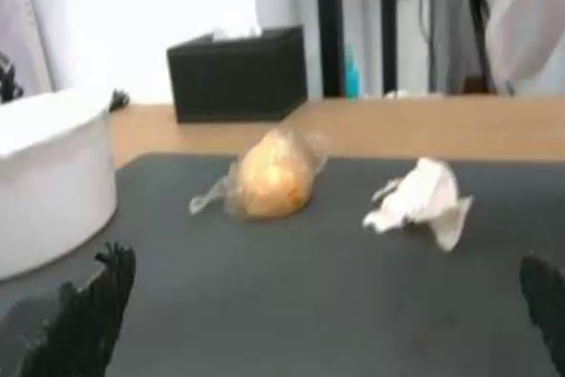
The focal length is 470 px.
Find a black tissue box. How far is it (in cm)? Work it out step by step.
Pixel: (250, 78)
Edges: (171, 82), (304, 71)
Size in pixels = sqrt((304 - 171)^2 + (82 - 71)^2) = 133 px
True size: about 22.5 cm
Distance = focal length * true size / size in pixels = 470 * 22.5 / 133 = 79.5 cm
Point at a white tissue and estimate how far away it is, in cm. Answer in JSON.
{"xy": [425, 195], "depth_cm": 41.8}
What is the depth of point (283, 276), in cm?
38.7
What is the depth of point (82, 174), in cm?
44.4
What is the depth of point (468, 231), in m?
0.403
